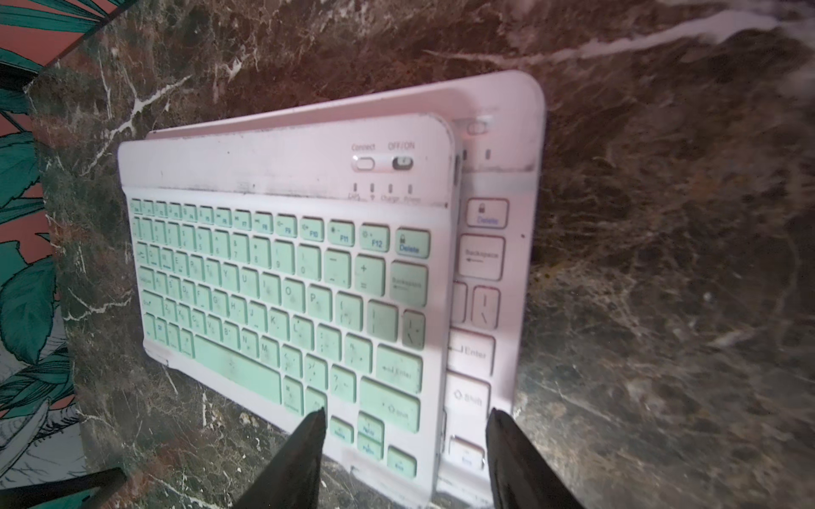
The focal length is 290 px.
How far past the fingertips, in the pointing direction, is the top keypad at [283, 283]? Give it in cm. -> Around 5.6 cm.
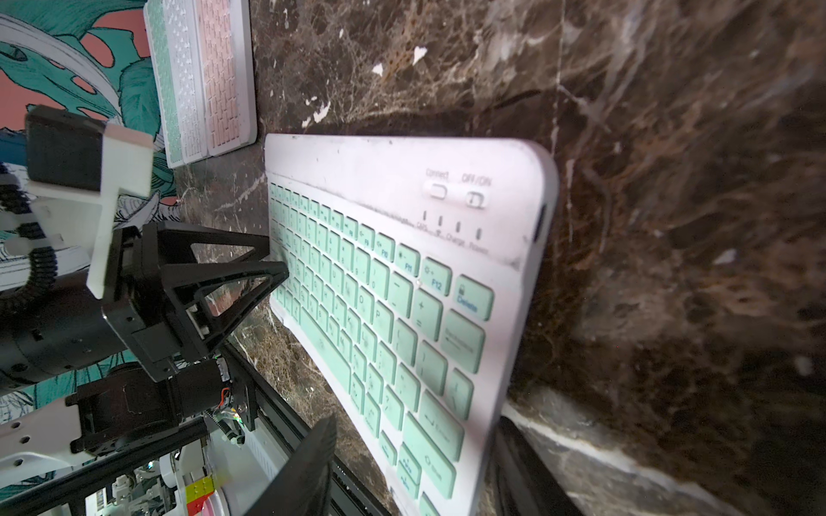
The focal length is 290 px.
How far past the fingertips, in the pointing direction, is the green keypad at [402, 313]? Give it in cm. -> Around 3.8 cm.
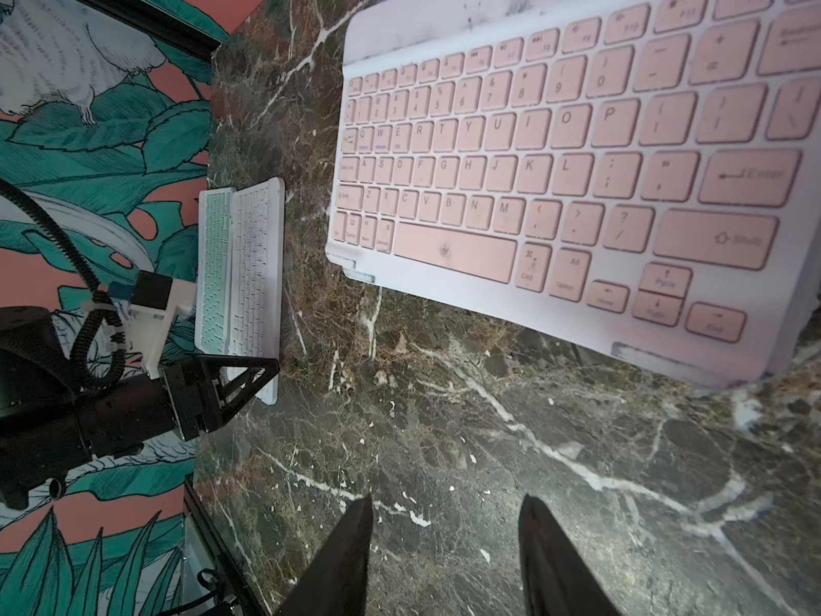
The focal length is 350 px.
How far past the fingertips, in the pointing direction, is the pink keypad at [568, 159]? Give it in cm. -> Around 7.9 cm.
